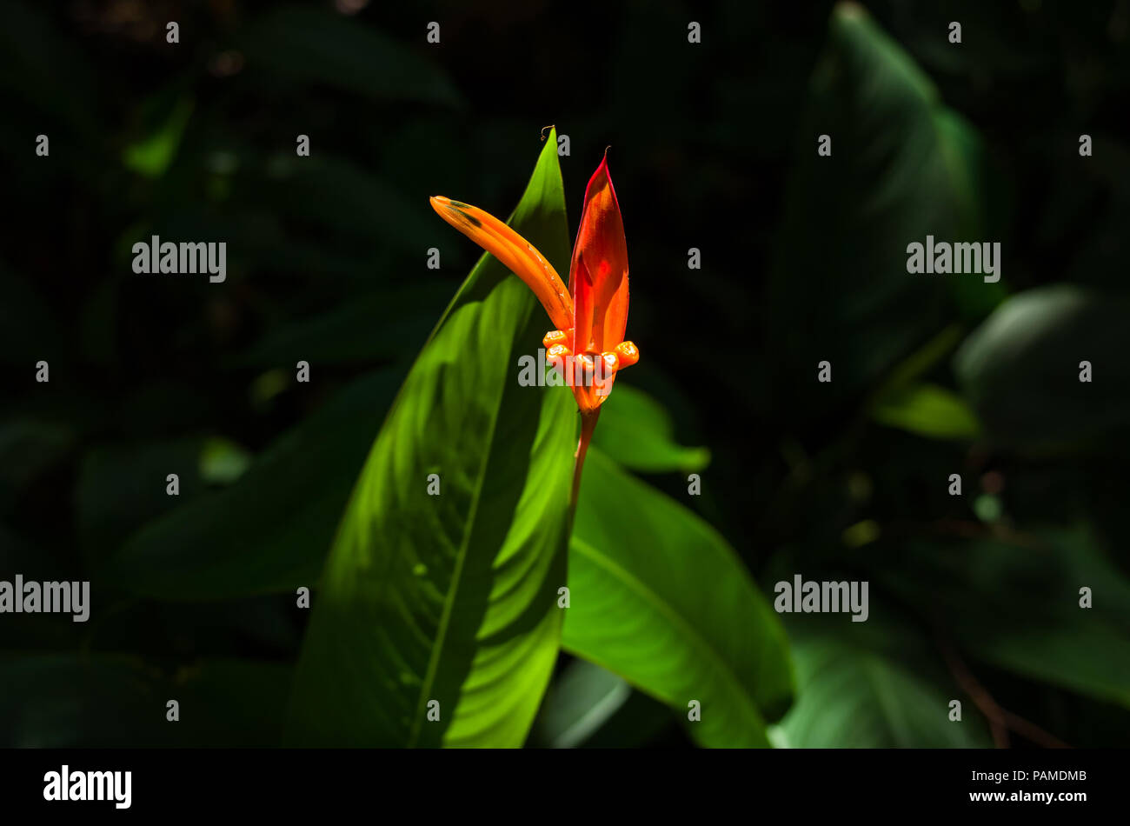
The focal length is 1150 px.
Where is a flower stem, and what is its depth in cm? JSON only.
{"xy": [582, 452], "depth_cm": 37.5}
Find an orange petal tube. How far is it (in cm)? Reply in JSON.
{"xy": [511, 256], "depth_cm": 34.6}
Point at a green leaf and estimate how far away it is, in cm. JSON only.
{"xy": [460, 539], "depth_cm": 45.2}
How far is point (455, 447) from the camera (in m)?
0.438
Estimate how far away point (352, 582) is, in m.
0.450
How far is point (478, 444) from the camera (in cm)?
44.0
